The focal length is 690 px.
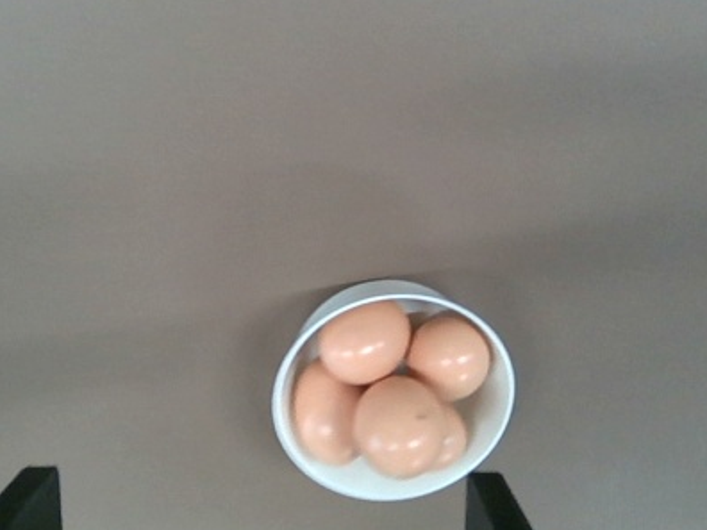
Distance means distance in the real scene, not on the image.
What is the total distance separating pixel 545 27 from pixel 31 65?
24.1 cm

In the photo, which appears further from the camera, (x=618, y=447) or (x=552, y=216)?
(x=618, y=447)

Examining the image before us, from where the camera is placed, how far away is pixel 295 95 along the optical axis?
0.326 metres

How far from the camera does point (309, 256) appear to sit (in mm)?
359

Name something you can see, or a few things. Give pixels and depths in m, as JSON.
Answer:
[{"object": "bowl", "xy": [504, 420], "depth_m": 0.360}]

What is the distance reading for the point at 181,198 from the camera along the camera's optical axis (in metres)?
0.340

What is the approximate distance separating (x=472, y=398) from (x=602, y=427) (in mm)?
97

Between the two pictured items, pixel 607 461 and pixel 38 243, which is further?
pixel 607 461

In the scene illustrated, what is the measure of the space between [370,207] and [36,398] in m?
0.212

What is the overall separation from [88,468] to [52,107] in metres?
0.208

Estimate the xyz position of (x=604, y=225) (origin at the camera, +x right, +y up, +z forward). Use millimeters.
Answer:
(131, 21, 368)

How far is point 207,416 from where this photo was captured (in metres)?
0.390

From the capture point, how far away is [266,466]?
0.407m

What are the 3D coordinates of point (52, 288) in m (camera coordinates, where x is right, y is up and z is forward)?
(-0.156, -0.012, 0.351)

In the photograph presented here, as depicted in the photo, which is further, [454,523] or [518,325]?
[454,523]

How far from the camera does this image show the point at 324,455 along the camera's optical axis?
345mm

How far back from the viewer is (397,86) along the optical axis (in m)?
0.329

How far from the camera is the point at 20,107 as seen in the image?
0.315 m
